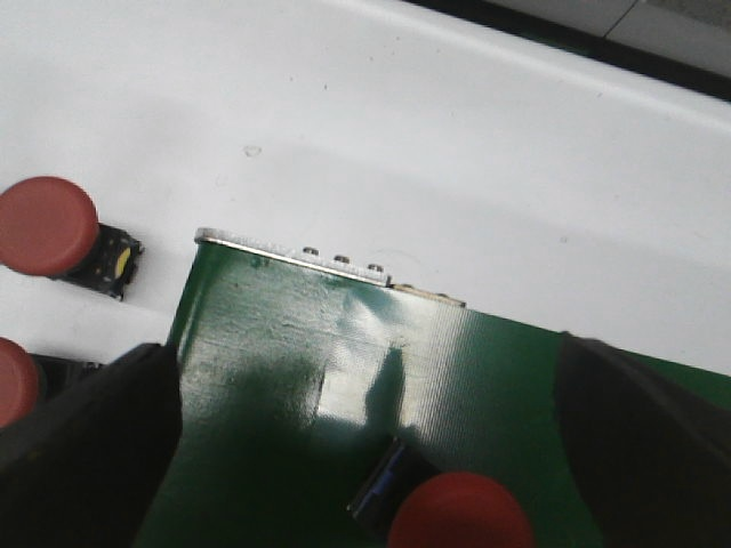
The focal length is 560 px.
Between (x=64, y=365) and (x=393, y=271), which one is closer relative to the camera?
(x=64, y=365)

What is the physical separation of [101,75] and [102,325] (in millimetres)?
135

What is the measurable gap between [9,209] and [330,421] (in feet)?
0.467

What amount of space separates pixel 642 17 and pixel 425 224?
167 mm

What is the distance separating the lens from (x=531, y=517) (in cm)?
21.4

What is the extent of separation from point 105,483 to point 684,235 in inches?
13.23

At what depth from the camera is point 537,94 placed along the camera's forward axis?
337mm

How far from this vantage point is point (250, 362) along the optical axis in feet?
0.698

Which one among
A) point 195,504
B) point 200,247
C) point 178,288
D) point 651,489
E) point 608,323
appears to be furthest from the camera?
point 608,323

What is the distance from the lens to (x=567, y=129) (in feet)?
1.097

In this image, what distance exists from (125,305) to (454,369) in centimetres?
16.2

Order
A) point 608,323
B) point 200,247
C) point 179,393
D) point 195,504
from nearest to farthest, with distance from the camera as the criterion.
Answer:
point 179,393 < point 195,504 < point 200,247 < point 608,323

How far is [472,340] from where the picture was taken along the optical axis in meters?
0.226

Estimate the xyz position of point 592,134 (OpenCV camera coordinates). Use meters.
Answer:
(0.135, -0.068, 0.336)

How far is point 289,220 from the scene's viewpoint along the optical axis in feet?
0.978

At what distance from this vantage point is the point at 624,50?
34.8 centimetres

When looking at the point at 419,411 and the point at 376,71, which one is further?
the point at 376,71

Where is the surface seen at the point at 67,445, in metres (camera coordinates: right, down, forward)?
(-0.036, 0.024, 0.068)

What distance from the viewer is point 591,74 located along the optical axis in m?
0.346

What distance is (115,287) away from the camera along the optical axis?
10.07 inches

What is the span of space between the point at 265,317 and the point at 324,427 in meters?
0.047

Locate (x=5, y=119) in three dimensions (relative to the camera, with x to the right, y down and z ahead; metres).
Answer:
(-0.185, -0.066, 0.290)
